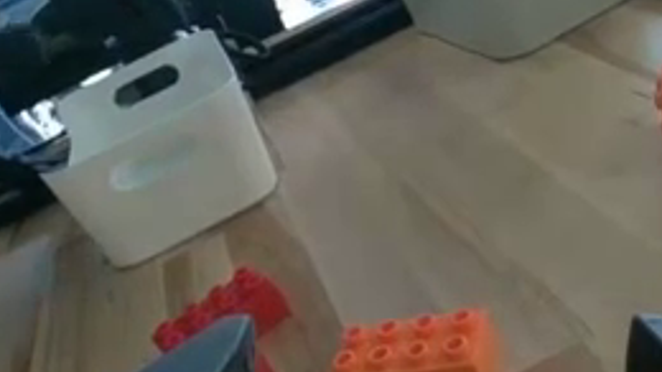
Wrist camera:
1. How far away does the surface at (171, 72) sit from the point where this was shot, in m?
Somewhere near 0.672 m.
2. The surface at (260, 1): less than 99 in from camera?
yes
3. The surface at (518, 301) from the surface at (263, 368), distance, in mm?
~119 mm
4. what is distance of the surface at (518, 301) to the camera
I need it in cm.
Looks like 35.4 cm.
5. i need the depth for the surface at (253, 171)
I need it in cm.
It's roughly 54.4 cm from the lens.
